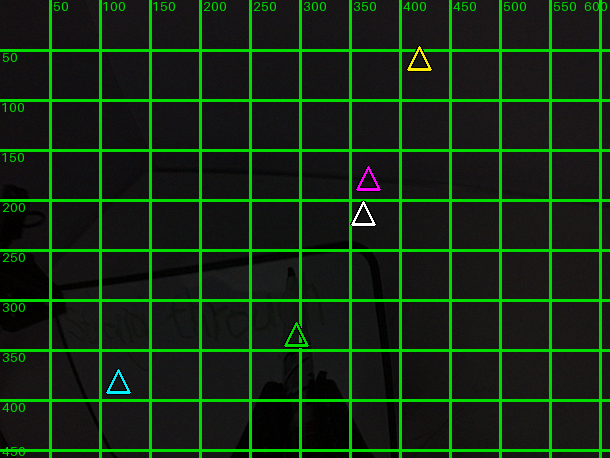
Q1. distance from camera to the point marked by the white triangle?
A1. 20.9 inches.

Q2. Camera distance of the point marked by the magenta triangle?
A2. 25.3 inches.

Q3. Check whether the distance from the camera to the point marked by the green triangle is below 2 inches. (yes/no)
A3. No.

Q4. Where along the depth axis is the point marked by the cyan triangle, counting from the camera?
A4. 10.0 inches.

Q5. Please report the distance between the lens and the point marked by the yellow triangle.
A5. 17.4 inches.

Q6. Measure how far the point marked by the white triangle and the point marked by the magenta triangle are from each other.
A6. 5.4 inches.

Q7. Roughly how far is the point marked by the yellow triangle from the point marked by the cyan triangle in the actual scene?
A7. 22.6 inches.

